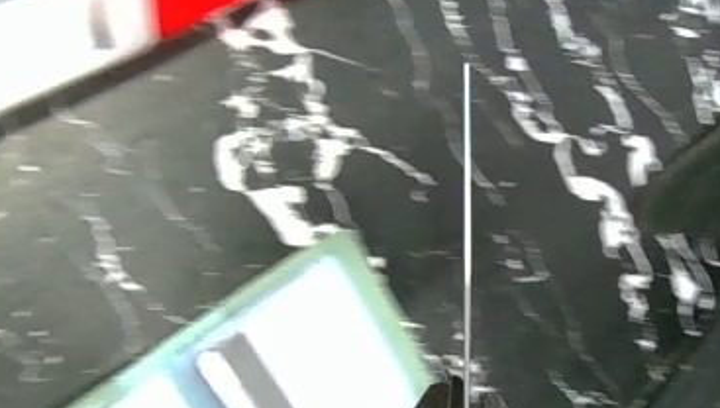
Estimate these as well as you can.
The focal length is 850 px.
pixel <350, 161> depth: 340 mm
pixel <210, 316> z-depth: 298 mm
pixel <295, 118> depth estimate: 330 mm
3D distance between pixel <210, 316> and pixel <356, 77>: 113 mm
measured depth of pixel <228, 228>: 309 mm
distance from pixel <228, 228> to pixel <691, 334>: 266 mm
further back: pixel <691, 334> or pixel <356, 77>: Pixel <691, 334>
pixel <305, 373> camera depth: 301 mm
